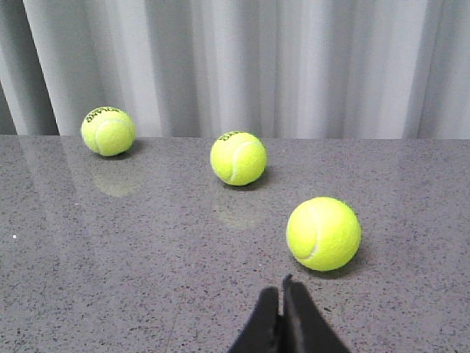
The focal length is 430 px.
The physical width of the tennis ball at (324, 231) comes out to 6.5cm.
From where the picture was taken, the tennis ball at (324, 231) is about 36.3cm away.
